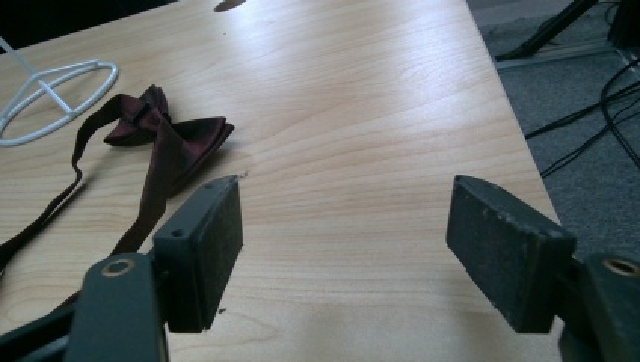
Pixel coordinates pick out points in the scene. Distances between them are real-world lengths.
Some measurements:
the point at x=231, y=104 → the point at x=430, y=217 length - 17.0 cm
the point at x=430, y=217 camera range - 13.8 cm
the point at x=317, y=144 distance from lens - 18.7 cm
the point at x=459, y=109 distance to camera - 17.4 cm
Distance (the point at x=356, y=302, the point at x=317, y=144) - 9.4 cm
